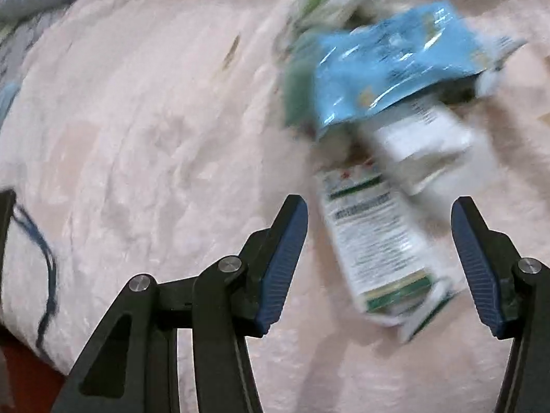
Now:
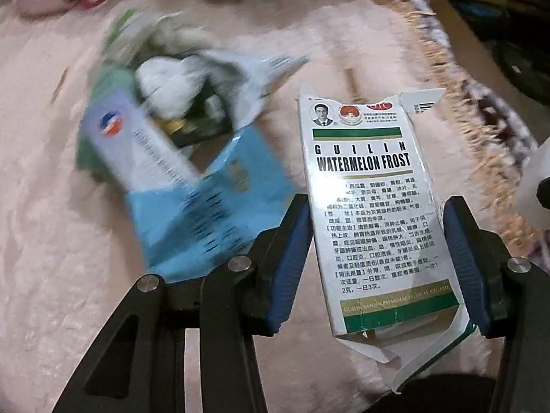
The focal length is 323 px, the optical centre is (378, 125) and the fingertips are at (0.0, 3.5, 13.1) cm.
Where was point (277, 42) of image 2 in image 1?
[481, 26]
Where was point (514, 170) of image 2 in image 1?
out of view
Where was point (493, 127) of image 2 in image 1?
out of view
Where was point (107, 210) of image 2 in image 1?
[308, 173]
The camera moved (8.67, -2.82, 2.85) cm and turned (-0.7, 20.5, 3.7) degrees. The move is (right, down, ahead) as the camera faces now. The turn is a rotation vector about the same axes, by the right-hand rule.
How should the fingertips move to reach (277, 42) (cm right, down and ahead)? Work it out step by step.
In image 1: (481, 26)
Lens distortion: too large to triangulate
Depth ≈ 32.9 cm
Right of the camera ≈ -10.9 cm
Down from the camera ≈ -9.0 cm
Offset = (right, down, depth) - fingertips = (-10.9, -9.0, 32.9) - (0.0, 3.5, 13.1) = (-10.9, -12.5, 19.8) cm
Between the fingers? no
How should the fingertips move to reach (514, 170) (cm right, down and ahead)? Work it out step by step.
In image 1: out of view, so can't triangulate
Depth ≈ 26.8 cm
Right of the camera ≈ 12.1 cm
Down from the camera ≈ 4.1 cm
Offset = (right, down, depth) - fingertips = (12.1, 4.1, 26.8) - (0.0, 3.5, 13.1) = (12.1, 0.6, 13.7) cm
Between the fingers? no
